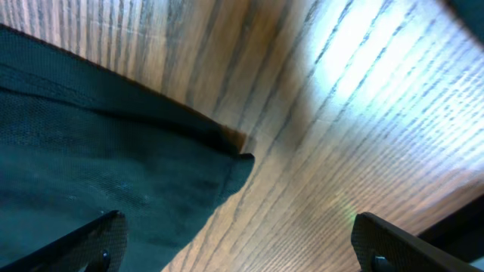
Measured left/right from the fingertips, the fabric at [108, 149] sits 6.1cm left.
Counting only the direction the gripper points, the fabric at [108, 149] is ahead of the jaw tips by 2.9cm.
